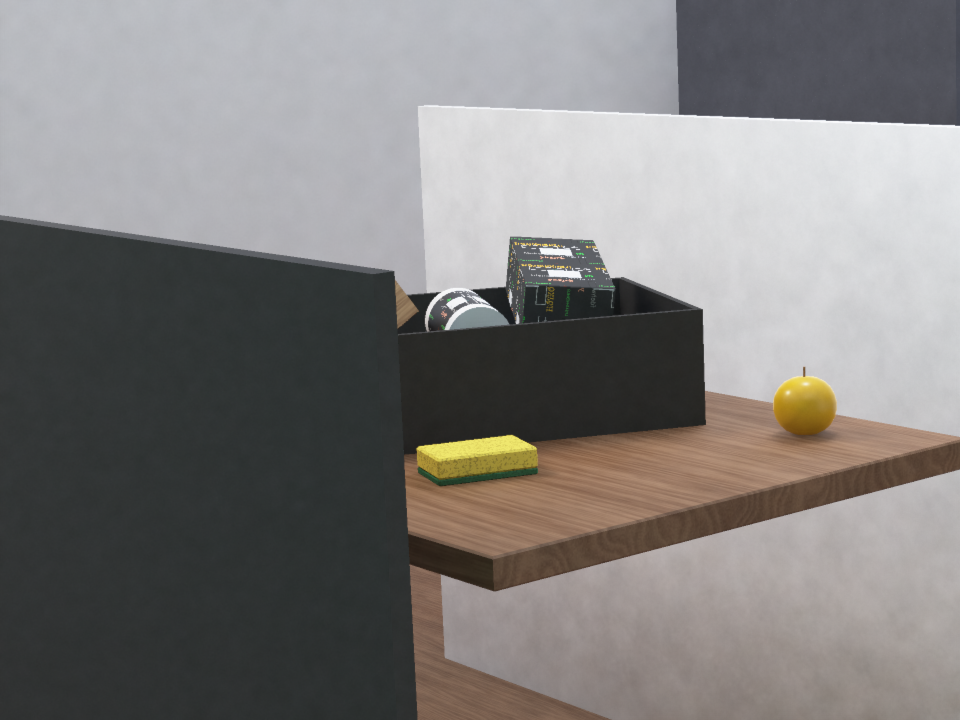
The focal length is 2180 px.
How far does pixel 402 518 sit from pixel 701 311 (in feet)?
2.008

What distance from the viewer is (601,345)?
2.193 metres

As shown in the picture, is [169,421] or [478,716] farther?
[478,716]

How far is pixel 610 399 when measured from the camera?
2.205m

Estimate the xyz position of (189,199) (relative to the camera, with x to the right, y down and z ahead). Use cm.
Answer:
(-72.6, -40.1, 545.4)

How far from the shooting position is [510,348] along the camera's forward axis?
2170 millimetres

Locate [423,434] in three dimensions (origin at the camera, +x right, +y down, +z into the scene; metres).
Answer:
(-0.056, 0.074, 2.162)

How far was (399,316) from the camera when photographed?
2.246 meters

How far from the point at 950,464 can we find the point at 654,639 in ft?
3.390

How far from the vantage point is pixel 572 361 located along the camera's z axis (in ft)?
7.179

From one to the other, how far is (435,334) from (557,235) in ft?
3.272

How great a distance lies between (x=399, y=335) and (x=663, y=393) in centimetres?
28.3

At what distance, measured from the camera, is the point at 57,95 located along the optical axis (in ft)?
17.856

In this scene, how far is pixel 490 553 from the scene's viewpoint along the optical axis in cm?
178.4

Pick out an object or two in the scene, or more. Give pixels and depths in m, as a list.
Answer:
- sponge [477,460]: 2.029 m

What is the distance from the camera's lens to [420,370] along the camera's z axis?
7.056ft

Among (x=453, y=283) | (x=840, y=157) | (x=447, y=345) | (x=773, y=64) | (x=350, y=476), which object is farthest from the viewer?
(x=773, y=64)

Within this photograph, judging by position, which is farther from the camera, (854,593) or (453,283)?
(453,283)
